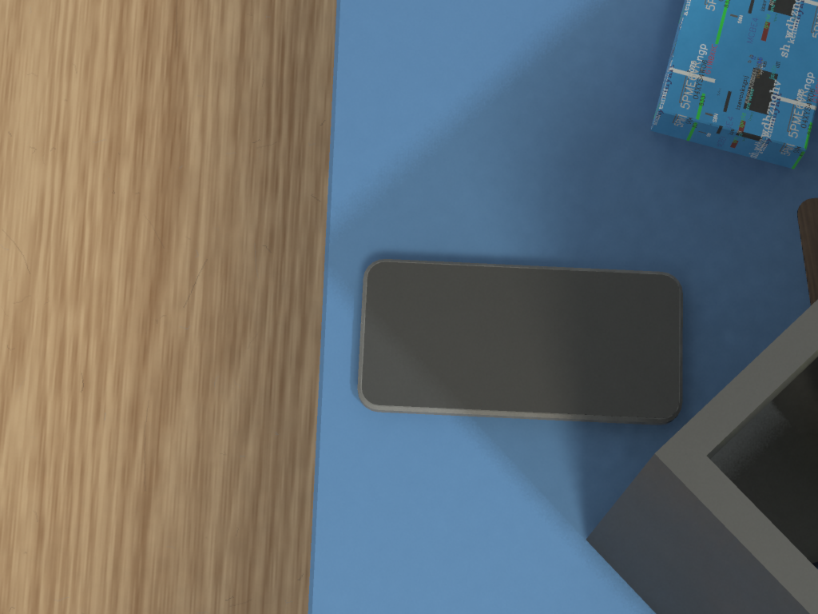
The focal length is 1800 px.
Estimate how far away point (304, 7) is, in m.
1.605
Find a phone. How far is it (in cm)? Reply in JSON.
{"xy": [521, 342], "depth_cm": 86.1}
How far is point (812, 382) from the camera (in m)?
0.862
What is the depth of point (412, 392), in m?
0.854
